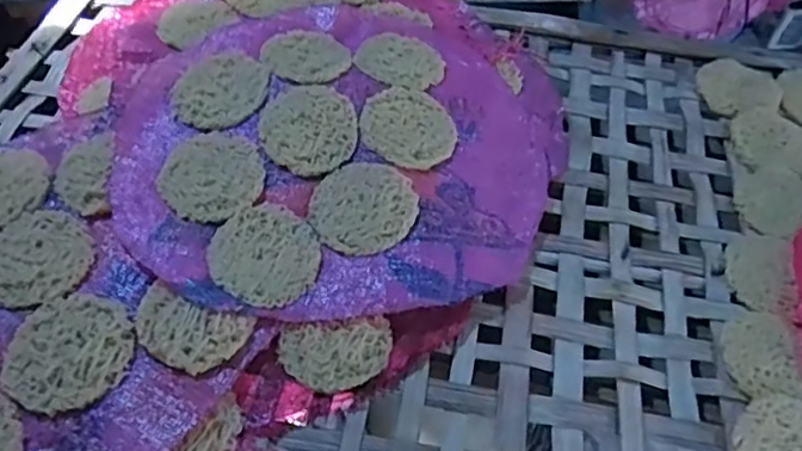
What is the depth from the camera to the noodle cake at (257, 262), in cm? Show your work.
Edges: (205, 257), (322, 257)
Real size parallel to the image plane ≈ 8.6 cm
Apparent size = 322 − 205 = 117 px
Focal length ≈ 660 px
Distance from the camera = focal length × real size / apparent size = 660 × 8.6 / 117 = 48.5 cm
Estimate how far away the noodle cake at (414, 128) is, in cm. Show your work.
Edges: (359, 127), (456, 127)
Real size parallel to the image plane ≈ 8.1 cm
Apparent size = 456 − 359 = 97 px
Distance from the camera = focal length × real size / apparent size = 660 × 8.1 / 97 = 55.1 cm
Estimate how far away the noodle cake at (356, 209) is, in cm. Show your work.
Edges: (308, 208), (419, 208)
Real size parallel to the image plane ≈ 8.5 cm
Apparent size = 419 − 308 = 111 px
Distance from the camera = focal length × real size / apparent size = 660 × 8.5 / 111 = 50.5 cm
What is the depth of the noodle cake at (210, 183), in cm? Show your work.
Edges: (156, 178), (265, 177)
Real size parallel to the image plane ≈ 8.4 cm
Apparent size = √((265 − 156)² + (178 − 177)²) = 109 px
Distance from the camera = focal length × real size / apparent size = 660 × 8.4 / 109 = 50.9 cm
